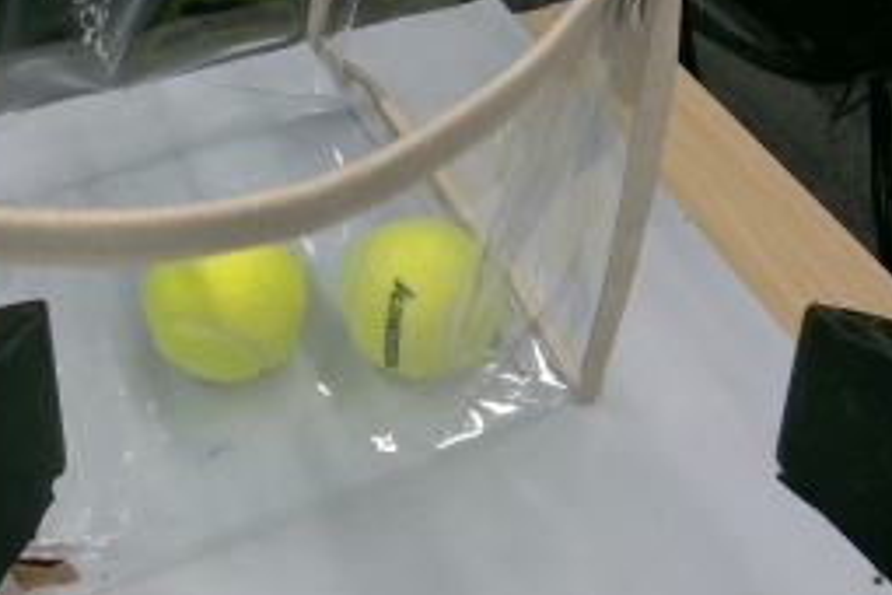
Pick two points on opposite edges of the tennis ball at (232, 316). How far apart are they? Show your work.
Physical size ≈ 6.3 cm
Opposite edges: (150, 331), (305, 304)
Apparent size = sqrt((305 - 150)^2 + (331 - 304)^2) = 157 px
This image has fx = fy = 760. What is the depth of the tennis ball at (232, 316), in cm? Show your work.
Distance = focal length * physical size / apparent size = 760 * 6.3 / 157 = 30.5 cm
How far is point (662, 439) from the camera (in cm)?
32.3
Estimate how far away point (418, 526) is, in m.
0.298
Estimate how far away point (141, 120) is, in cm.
41.4
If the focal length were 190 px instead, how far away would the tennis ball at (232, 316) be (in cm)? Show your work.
Distance = focal length * physical size / apparent size = 190 * 6.3 / 157 = 7.6 cm
